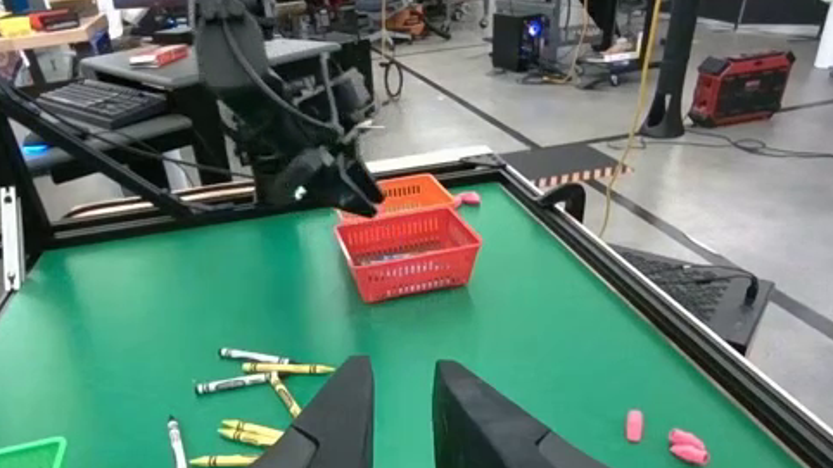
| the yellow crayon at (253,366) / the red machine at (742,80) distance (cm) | 375.7 |
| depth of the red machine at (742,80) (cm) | 319.4 |
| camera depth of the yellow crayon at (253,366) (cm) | 55.7 |
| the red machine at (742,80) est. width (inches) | 20.0 |
